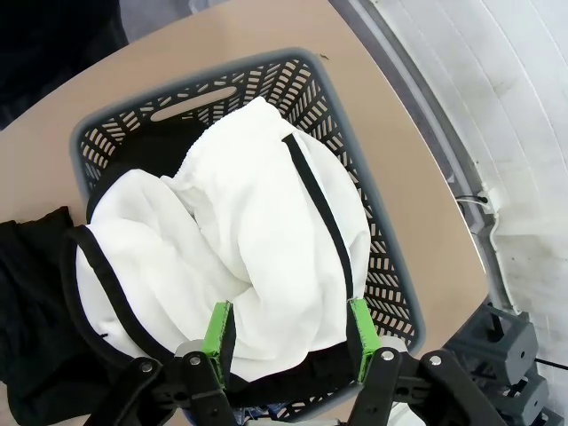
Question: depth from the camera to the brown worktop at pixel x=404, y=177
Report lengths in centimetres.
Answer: 41.8

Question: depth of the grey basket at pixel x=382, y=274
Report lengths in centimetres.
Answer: 29.8

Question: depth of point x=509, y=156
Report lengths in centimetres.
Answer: 120.5

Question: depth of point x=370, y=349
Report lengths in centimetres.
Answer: 10.5

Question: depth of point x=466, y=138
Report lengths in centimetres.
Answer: 140.6

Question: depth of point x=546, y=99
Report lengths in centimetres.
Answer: 88.8

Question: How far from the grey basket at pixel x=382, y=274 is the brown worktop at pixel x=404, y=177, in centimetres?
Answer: 17.8

